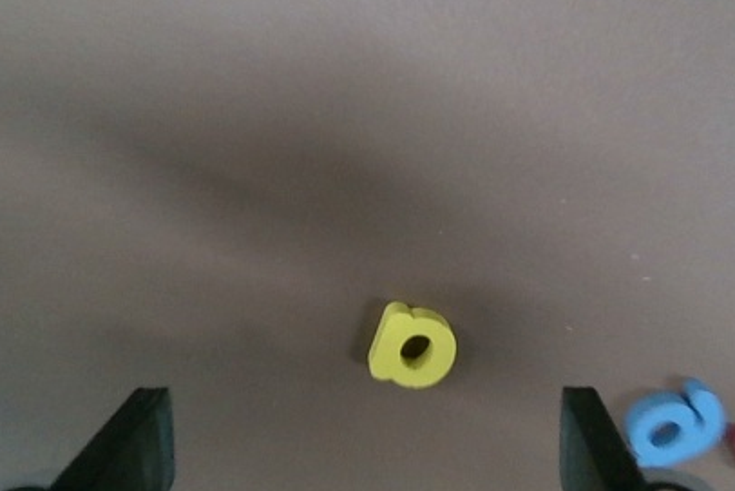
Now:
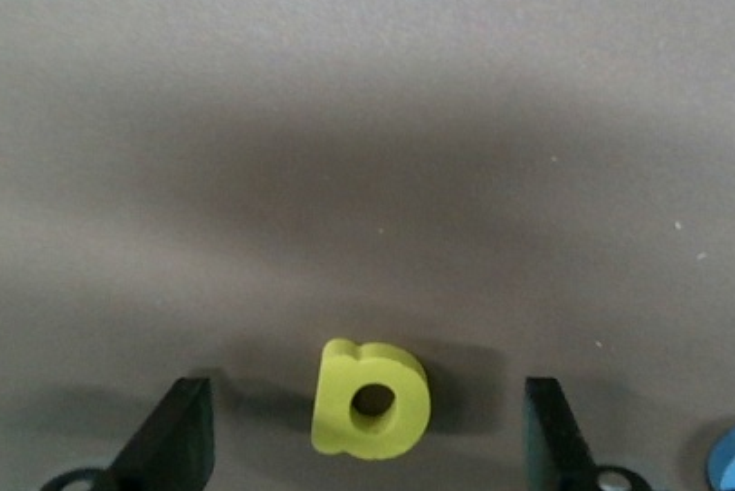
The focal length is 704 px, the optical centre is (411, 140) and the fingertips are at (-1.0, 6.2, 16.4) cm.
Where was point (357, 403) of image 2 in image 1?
[404, 347]
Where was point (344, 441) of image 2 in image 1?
[392, 371]
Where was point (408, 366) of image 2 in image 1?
[444, 326]
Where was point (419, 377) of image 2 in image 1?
[451, 334]
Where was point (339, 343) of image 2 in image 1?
[398, 304]
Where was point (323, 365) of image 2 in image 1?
[384, 318]
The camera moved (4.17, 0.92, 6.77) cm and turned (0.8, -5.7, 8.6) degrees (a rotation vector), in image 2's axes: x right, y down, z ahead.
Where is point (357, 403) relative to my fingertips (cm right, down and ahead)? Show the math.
In image 1: (404, 347)
Lens distortion: small
Without the rotation = (404, 347) rotated by (-0.8, 5.7, -8.6) degrees = (506, 352)
Parallax in x = 506 - 357 = 149 px
Pixels from centre = 506 - 411 = 95 px
Depth = (focal length × move right - pixels from centre × move ahead) / parallax = (704 × 4.17 - 95 × 6.77) / 149 = (2935.68 - 643.15) / 149 = 2292.53 / 149 = 15.4 cm
Right of the camera = (x - centre x) × depth / focal length = (357 - 411) × 15.4 / 704 = -1.2 cm
Down from the camera = (y - centre y) × depth / focal length = (403 - 140) × 15.4 / 704 = 5.8 cm
Offset = (right, down, depth) - fingertips = (-1.2, 5.8, 15.4) - (-1.0, 6.2, 16.4) = (-0.2, -0.4, -1.0) cm
Is that point where the fingertips would close? yes
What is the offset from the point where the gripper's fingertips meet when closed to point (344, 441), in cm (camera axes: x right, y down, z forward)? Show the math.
In image 1: (392, 371)
Lens distortion: small
Without the rotation = (392, 371) rotated by (-0.8, 5.7, -8.6) degrees = (498, 378)
Parallax in x = 498 - 344 = 154 px
Pixels from centre = 498 - 411 = 87 px
Depth = (focal length × move right - pixels from centre × move ahead) / parallax = (704 × 4.17 - 87 × 6.77) / 154 = (2935.68 - 588.99) / 154 = 2346.69 / 154 = 15.2 cm
Right of the camera = (x - centre x) × depth / focal length = (344 - 411) × 15.2 / 704 = -1.4 cm
Down from the camera = (y - centre y) × depth / focal length = (441 - 140) × 15.2 / 704 = 6.5 cm
Offset = (right, down, depth) - fingertips = (-1.4, 6.5, 15.2) - (-1.0, 6.2, 16.4) = (-0.4, 0.3, -1.2) cm
Is that point where the fingertips would close? yes
